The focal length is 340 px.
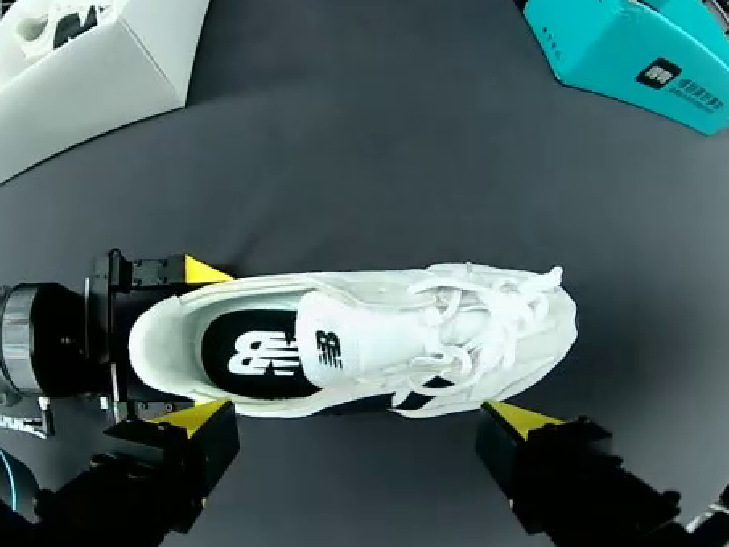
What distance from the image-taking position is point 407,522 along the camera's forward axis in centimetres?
23.8

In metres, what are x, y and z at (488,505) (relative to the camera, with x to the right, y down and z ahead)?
(0.116, 0.213, 0.243)

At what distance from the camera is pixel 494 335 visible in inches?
6.86

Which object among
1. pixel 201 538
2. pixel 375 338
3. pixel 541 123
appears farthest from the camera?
pixel 541 123

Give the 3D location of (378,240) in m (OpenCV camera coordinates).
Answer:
(0.011, -0.026, 0.266)

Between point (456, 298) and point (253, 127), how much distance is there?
9.10 inches

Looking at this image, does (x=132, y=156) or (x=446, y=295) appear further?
(x=132, y=156)

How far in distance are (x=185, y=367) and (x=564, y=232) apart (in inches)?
12.78

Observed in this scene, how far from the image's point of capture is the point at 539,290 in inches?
6.83

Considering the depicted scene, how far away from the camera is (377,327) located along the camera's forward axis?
0.170 m

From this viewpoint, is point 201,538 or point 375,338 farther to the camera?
point 201,538

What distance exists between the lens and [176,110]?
27.4 cm

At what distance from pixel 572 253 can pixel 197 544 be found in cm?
46.3

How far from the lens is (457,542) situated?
0.236 metres

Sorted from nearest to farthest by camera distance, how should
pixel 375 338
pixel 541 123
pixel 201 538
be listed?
1. pixel 375 338
2. pixel 201 538
3. pixel 541 123

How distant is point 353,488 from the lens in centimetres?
24.0

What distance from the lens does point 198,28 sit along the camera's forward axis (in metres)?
0.278

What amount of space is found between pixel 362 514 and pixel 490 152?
0.341 m

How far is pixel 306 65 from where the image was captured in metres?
0.285

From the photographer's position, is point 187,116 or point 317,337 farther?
point 187,116

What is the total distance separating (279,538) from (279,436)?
0.109 metres

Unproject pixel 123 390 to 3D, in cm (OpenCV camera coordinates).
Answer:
(-17.2, 8.2, 18.5)

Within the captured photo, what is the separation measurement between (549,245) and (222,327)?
10.88 inches
